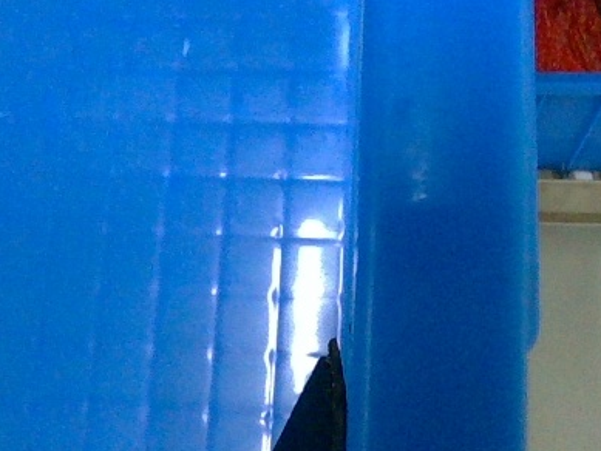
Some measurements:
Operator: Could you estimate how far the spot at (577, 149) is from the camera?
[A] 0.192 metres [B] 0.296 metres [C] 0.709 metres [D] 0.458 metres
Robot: C
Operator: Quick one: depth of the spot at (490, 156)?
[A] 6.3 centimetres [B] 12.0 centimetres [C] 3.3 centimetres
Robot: A
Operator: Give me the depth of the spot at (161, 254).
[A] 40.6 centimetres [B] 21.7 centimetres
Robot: B
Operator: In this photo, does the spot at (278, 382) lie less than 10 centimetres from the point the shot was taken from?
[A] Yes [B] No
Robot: B
